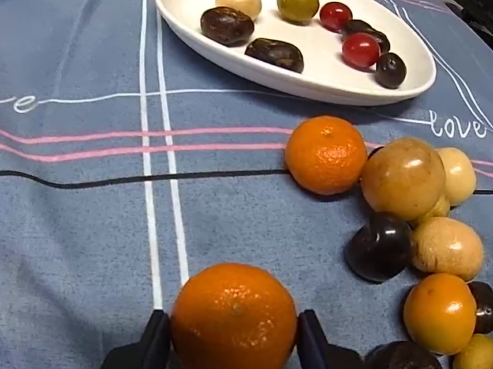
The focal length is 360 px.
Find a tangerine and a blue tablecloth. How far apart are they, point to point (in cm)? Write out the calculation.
Tangerine: pixel (234, 326), depth ≈ 10.2 cm
Blue tablecloth: pixel (2, 236), depth ≈ 14.7 cm
Offset in the image plane ≈ 11.5 cm
Depth offset = 14.7 - 10.2 = 4.5 cm
Straight-line distance = √(offset in the image plane² + depth offset²) = √(11.5² + 4.5²) = 12.3 cm
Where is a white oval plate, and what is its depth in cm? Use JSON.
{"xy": [348, 89], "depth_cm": 19.9}
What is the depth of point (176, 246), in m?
0.166
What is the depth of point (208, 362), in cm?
10.3
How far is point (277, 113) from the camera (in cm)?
22.8
